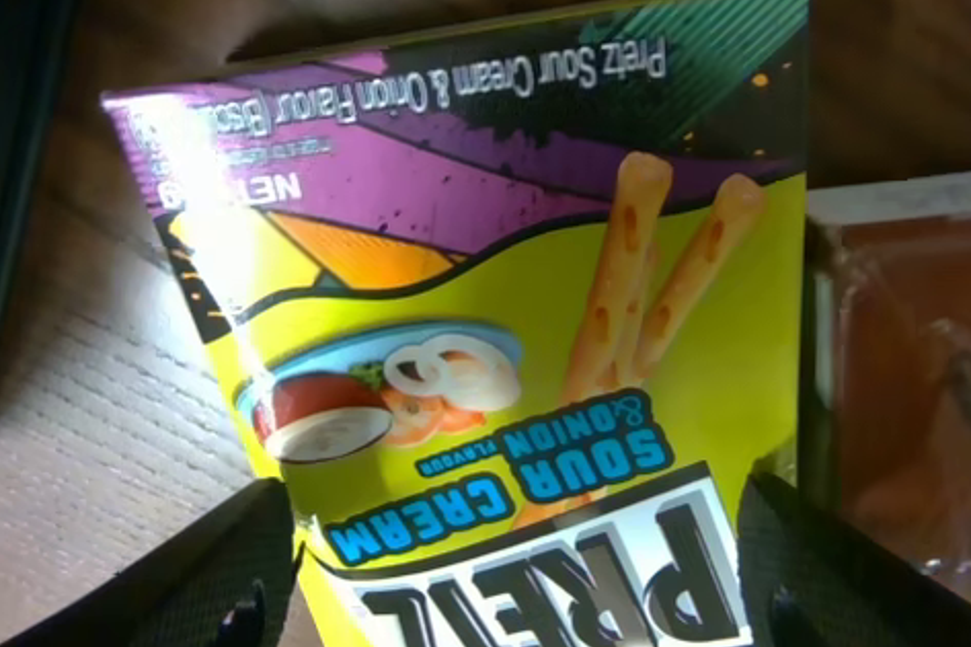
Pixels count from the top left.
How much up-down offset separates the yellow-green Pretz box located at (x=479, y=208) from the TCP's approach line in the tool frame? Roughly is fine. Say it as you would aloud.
Five centimetres up.

